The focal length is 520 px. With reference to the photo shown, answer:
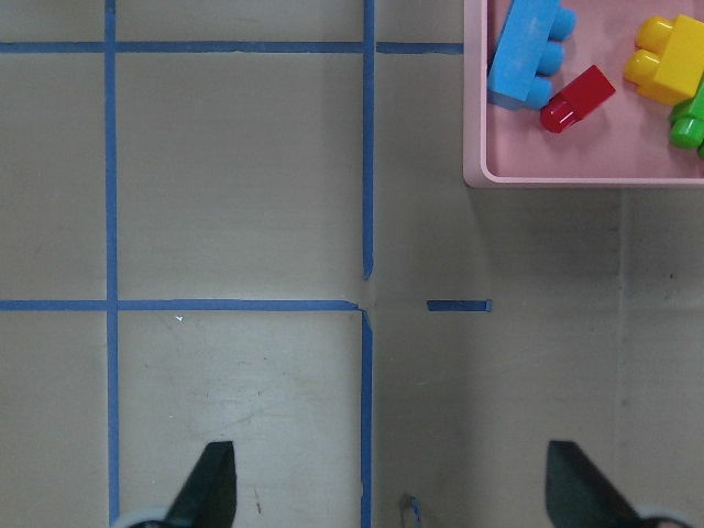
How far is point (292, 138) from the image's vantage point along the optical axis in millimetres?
469

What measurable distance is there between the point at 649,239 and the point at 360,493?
360 mm

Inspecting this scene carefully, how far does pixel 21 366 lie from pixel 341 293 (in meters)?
0.306

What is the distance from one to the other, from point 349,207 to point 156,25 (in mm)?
238

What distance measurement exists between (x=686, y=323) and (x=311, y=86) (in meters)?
0.413

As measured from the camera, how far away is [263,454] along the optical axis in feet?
1.587

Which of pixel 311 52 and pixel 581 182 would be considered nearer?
pixel 581 182

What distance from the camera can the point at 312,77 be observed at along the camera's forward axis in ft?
1.526

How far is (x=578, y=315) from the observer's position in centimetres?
48.1

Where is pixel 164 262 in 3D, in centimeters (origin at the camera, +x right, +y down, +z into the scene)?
(-18.2, 0.0, 47.6)

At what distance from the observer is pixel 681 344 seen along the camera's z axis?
0.484 meters

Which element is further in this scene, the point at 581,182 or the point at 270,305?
the point at 270,305

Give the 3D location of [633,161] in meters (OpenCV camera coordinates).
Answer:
(0.249, -0.093, 0.471)

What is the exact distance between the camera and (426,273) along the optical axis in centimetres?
47.8

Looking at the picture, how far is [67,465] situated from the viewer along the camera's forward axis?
0.481 meters

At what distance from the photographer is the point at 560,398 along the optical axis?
1.596ft

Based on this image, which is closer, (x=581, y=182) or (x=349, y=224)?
(x=581, y=182)

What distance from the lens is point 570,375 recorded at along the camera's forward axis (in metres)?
0.485

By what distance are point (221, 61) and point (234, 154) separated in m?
0.084

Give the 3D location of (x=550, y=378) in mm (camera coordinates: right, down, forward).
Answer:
(179, 110, 485)

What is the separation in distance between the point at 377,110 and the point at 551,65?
157mm
